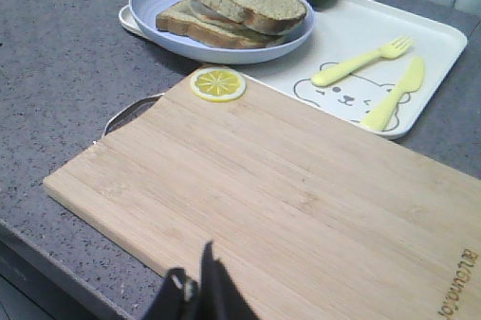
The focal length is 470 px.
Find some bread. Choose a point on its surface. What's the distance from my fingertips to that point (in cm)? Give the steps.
Where the fingertips would meet: pixel (200, 300), depth ~ 11.7 cm
Bread: pixel (179, 20), depth ~ 54.3 cm
Ahead = object depth - fingertip depth = 54.3 - 11.7 = 42.6 cm
Right of the fingertips ~ -1.3 cm
Down from the fingertips ~ -20.9 cm
Distance = sqrt(ahead**2 + right**2 + down**2) = sqrt(42.6**2 + (-1.3)**2 + (-20.9)**2) = 47.5 cm
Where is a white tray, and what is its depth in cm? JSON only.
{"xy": [357, 25], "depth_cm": 61.5}
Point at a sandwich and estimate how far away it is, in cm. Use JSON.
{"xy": [231, 8], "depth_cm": 50.4}
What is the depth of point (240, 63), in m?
0.51
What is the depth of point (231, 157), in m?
0.41
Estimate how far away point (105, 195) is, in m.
0.38
